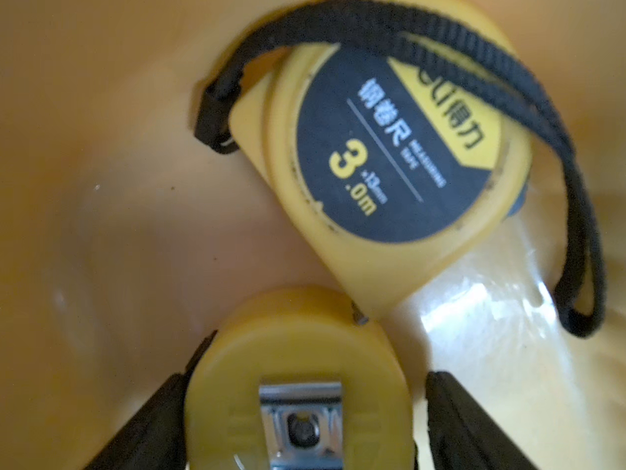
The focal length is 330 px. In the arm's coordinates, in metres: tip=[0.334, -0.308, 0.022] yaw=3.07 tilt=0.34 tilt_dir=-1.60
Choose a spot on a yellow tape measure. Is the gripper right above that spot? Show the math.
Yellow tape measure: pixel (299, 402)
Spot straight below the gripper: (304, 395)
Error right in the picture ≈ -0.001 m
Error up in the picture ≈ 0.009 m (measured in the arm's xy plane; from this camera angle, the point appears below the landing spot)
Picture right, in the arm's axes = (cos(yaw), sin(yaw)) = (cos(3.07), sin(3.07)) = (-0.997, 0.072)
Picture up, in the arm's axes = (-sin(yaw), cos(yaw)) = (-0.072, -0.997)
Move = error right × picture right + error up × picture up = -0.001 × (-0.997, 0.072) + 0.009 × (-0.072, -0.997) = (0.000, -0.009) m
Goal = tip + move = (0.334, -0.308) + (0.000, -0.009) = (0.334, -0.317) m
Length of the move = √(0.000² + (-0.009)²) = 0.009 m
Lined up (within 0.02 m)? 0.009 < 0.02, so yes
